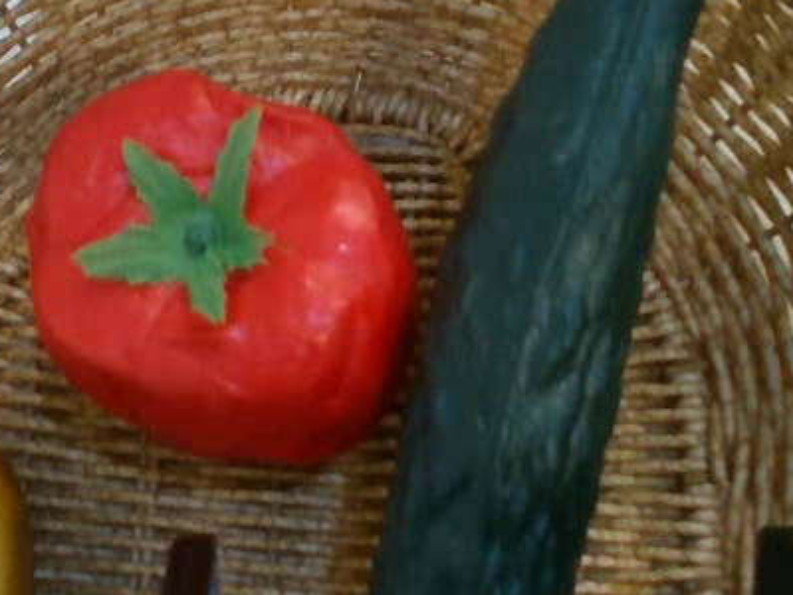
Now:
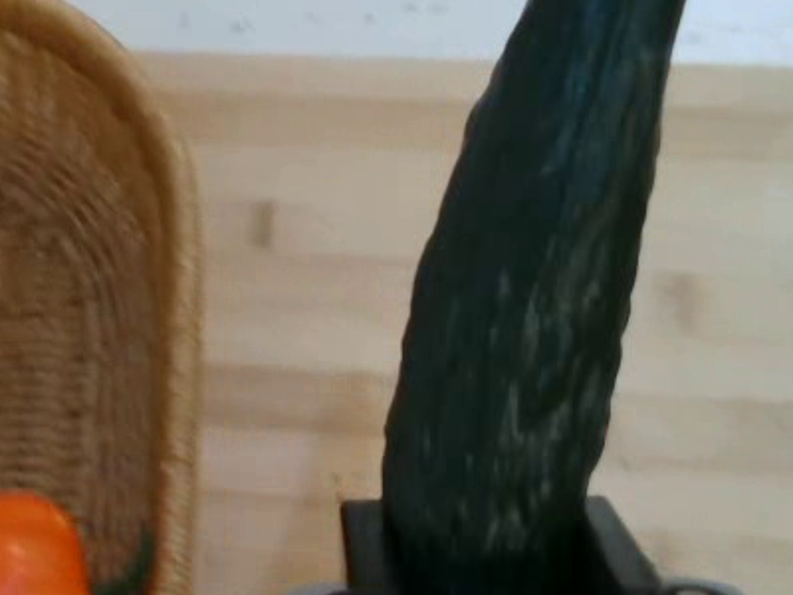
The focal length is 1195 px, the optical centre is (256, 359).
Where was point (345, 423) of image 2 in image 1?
out of view
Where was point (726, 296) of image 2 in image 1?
out of view
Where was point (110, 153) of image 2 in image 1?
[751, 104]
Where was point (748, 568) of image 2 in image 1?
out of view
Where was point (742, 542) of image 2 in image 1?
out of view
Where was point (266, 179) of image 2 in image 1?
out of view
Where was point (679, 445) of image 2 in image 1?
out of view
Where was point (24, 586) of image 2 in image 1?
out of view
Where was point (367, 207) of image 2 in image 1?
out of view
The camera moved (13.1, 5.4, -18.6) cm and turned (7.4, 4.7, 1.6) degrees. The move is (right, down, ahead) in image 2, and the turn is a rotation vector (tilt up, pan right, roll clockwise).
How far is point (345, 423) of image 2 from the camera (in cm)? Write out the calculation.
Match in image 1: out of view, so can't triangulate
Depth ≈ 42.1 cm
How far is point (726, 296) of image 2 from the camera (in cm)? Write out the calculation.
Match in image 1: out of view, so can't triangulate
Depth ≈ 42.6 cm
